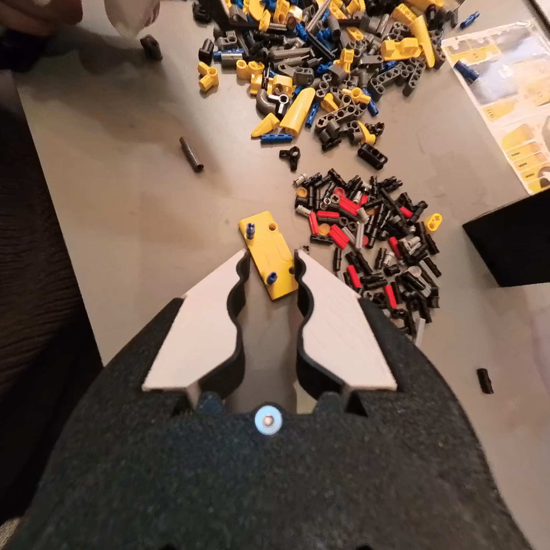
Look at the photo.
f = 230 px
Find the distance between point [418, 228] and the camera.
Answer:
In this image, the depth of point [418, 228] is roughly 17.1 centimeters.
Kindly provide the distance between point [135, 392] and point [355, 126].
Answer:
The distance separating point [135, 392] and point [355, 126] is roughly 21.5 centimeters.
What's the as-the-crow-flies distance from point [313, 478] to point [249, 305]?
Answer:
The direct distance between point [313, 478] and point [249, 305] works out to 11.1 centimeters.
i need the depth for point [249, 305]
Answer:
Point [249, 305] is at a depth of 15.0 centimeters.
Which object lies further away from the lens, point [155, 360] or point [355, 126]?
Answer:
Of point [155, 360] and point [355, 126], the one with the larger depth is point [355, 126].
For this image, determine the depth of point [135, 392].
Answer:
From the viewpoint of this photo, point [135, 392] is 6.1 centimeters away.
